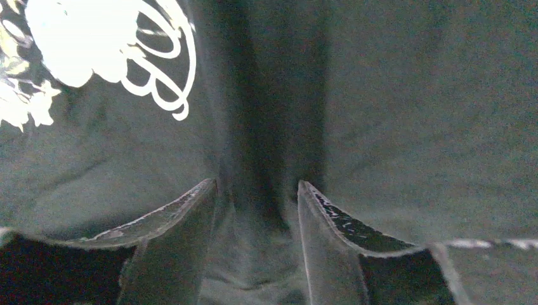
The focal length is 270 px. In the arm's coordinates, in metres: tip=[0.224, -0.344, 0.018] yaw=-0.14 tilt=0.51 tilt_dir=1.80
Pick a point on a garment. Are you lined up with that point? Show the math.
Garment: pixel (367, 98)
Going straight down, the gripper lands at: (257, 185)
Gap right in the picture ~ 0.049 m
Gap up in the picture ~ 0.050 m
Picture right, in the arm's axes = (cos(yaw), sin(yaw)) = (cos(-0.14), sin(-0.14)) = (0.990, -0.140)
Picture up, in the arm's axes = (-sin(yaw), cos(yaw)) = (0.140, 0.990)
Move = gap right * picture right + gap up * picture up = 0.049 * (0.990, -0.140) + 0.050 * (0.140, 0.990) = (0.056, 0.043) m
Goal = tip + move = (0.224, -0.344) + (0.056, 0.043) = (0.280, -0.301) m
Length of the move = sqrt(0.056**2 + 0.043**2) = 0.071 m
Lined up (within 0.02 m)? 0.071 >= 0.02, so no
